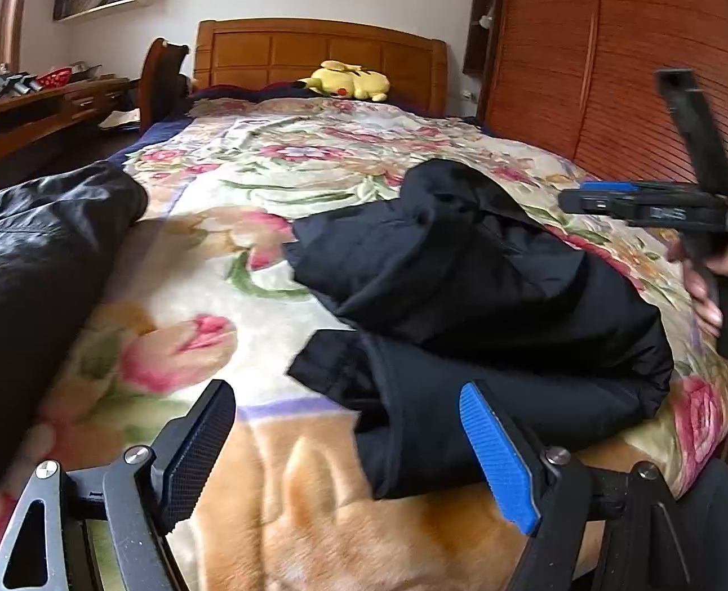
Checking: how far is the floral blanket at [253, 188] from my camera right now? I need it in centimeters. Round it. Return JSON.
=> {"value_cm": 47}
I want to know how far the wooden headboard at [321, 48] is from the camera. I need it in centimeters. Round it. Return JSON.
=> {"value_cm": 148}
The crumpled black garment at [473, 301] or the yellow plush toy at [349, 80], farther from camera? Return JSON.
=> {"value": "yellow plush toy"}
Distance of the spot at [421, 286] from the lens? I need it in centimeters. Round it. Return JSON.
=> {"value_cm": 16}
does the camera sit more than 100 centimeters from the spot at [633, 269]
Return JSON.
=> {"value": false}
